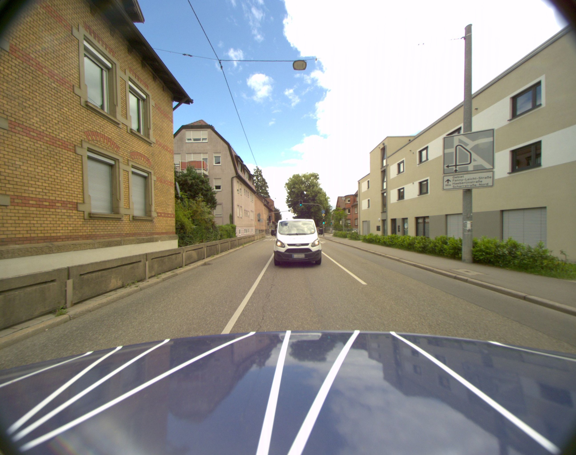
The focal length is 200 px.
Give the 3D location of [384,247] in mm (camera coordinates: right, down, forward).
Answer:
(7231, 1374, 15370)

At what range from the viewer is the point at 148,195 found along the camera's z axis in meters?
8.76

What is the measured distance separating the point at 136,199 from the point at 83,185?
2335mm

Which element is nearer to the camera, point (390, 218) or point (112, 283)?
point (112, 283)

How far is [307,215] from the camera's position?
186ft

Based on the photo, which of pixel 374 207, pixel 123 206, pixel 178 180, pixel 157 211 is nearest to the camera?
pixel 123 206

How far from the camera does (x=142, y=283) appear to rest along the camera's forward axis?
5.90 metres

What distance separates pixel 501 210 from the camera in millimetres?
11437

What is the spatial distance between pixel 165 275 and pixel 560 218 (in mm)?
16469

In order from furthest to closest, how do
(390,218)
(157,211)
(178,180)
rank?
(390,218), (178,180), (157,211)

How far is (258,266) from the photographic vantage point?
908 cm

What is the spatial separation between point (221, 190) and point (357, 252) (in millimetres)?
18768

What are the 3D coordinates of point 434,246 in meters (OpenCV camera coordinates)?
(7.24, 0.85, 10.07)

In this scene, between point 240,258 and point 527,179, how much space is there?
15406mm

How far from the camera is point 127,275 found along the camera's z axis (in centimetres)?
543

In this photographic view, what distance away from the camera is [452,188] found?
779 centimetres

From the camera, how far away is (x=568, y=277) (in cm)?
548

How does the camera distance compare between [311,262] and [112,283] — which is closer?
[112,283]

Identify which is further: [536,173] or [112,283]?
[536,173]

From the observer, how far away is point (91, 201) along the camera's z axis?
21.0 feet

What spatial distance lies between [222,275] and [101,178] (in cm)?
514

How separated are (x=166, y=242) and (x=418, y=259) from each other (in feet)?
40.6

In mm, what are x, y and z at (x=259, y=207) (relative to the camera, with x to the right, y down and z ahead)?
(-6856, -5210, 47359)
